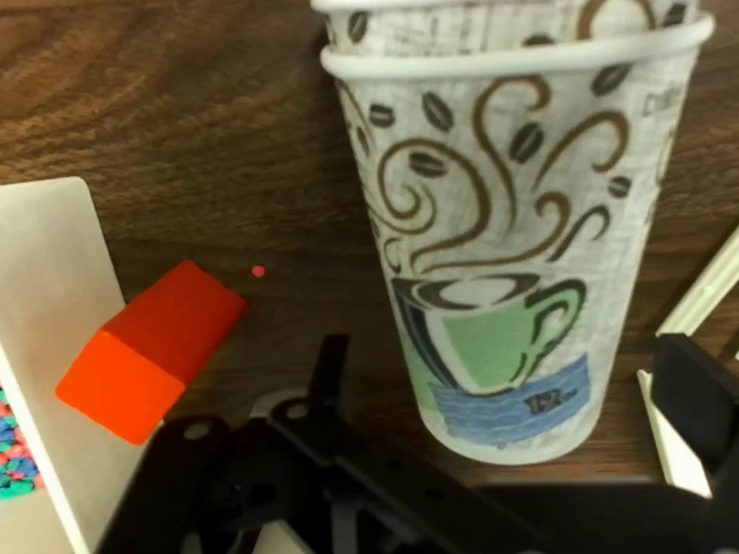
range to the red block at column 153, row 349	16.1 centimeters
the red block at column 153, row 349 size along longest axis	6.2 centimeters
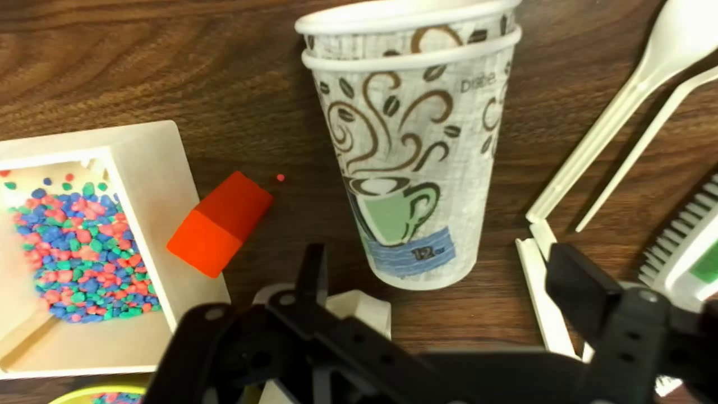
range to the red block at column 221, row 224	19.8 centimeters
